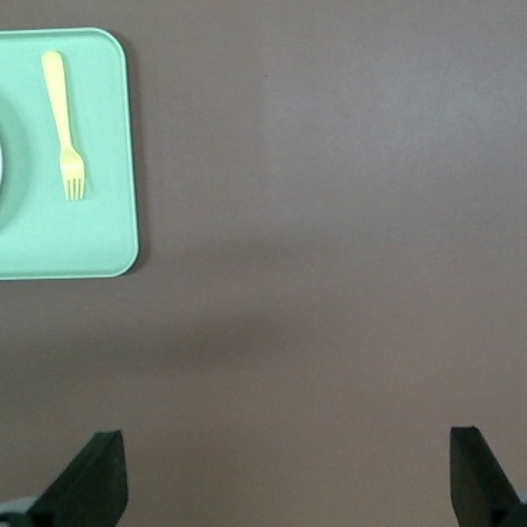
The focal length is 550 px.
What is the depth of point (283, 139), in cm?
59.7
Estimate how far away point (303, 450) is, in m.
0.640
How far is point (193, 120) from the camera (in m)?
0.596
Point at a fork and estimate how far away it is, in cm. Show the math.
Location: (53, 64)
Endpoints: (51, 50), (78, 199)
Apparent size = sqrt((78 - 51)^2 + (199 - 50)^2) = 151 px
True size ≈ 16.0 cm
Distance from the camera = focal length * true size / apparent size = 550 * 16.0 / 151 = 58.3 cm
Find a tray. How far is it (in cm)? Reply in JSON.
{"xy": [37, 233], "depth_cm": 60.9}
